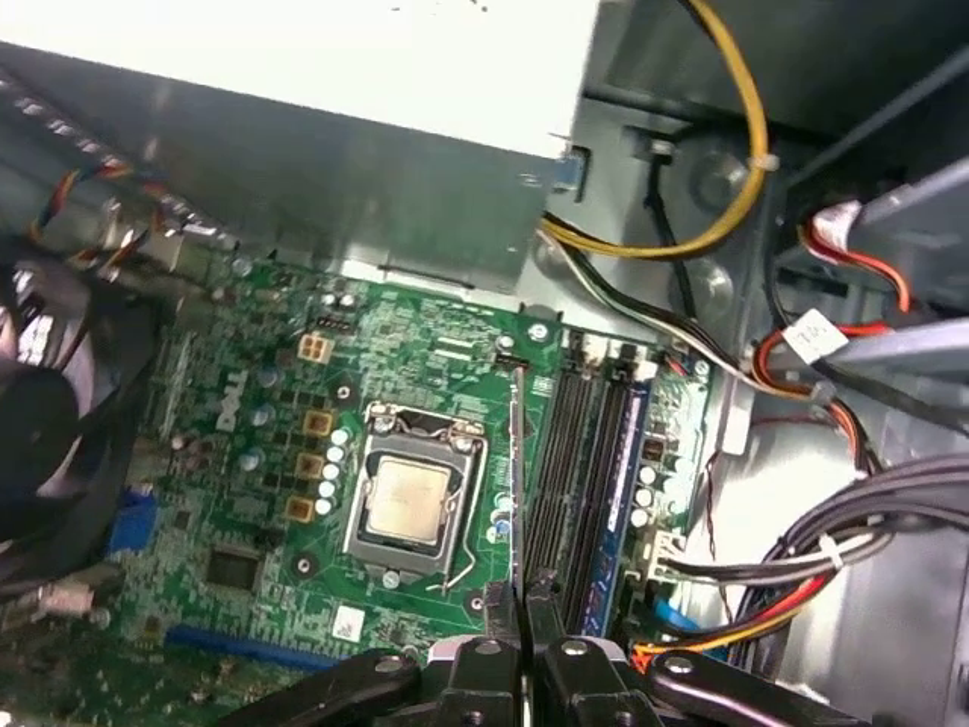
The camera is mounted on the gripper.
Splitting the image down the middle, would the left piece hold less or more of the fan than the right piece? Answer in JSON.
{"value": "more"}
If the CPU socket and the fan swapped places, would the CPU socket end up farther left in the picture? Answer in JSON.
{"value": "yes"}
